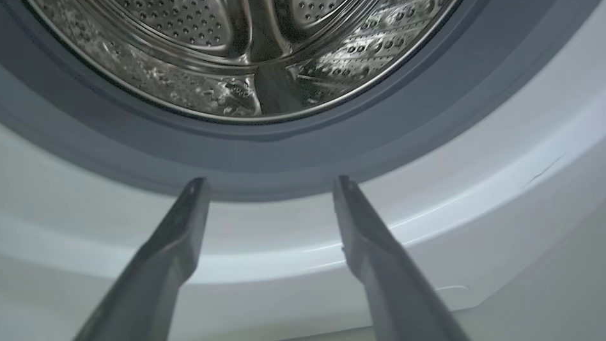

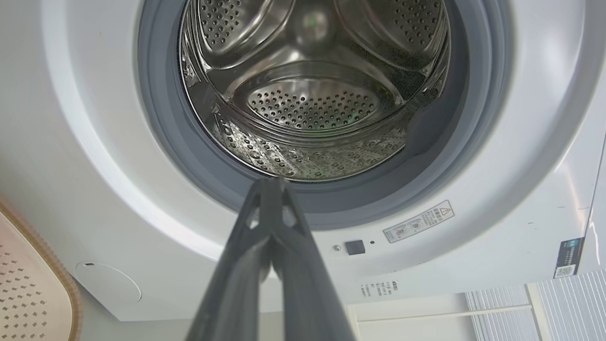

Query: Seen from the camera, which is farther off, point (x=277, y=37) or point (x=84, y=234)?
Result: point (x=277, y=37)
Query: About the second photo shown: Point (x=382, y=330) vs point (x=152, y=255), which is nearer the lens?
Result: point (x=152, y=255)
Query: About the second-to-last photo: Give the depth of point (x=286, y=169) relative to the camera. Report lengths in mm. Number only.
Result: 228
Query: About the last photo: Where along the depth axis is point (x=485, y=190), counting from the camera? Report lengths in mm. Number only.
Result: 356
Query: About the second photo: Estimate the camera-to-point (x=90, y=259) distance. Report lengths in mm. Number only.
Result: 450
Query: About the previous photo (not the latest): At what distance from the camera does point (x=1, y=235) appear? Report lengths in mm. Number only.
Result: 188
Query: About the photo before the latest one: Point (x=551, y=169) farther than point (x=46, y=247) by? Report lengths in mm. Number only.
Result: 43
